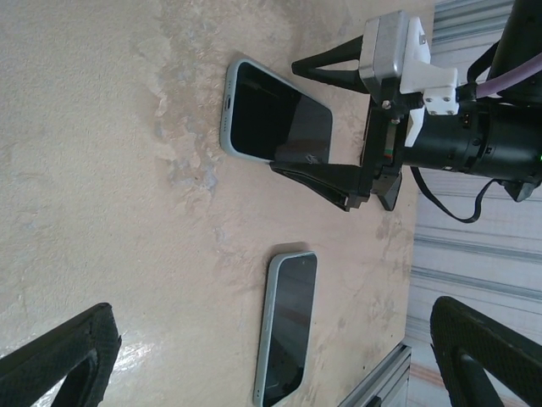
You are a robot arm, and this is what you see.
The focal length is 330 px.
Which lies at a shorter distance from the camera: the surface at [485, 347] or the surface at [515, 15]?
[1] the surface at [485, 347] [2] the surface at [515, 15]
1
So how far away from us is the surface at [258, 163] in this picture?
[1] 20.9 inches [2] 11.3 inches [3] 72.1 inches [4] 38.8 inches
2
Please tell me the depth of the surface at [276, 213] as seen from the camera.
[1] 20.4 inches [2] 12.2 inches
2
Can you tell how far the surface at [104, 52] is from the camera?
[1] 7.0 inches [2] 10.3 inches [3] 15.0 inches
1
If you stretched a string from the surface at [515, 15] straight to the surface at [258, 163], how long would it be?
[1] 17.4 inches [2] 8.0 inches
2
How far away does the surface at [200, 240] sit from the point where this was shot?
[1] 45.7 inches [2] 27.1 inches [3] 16.1 inches [4] 9.5 inches
4
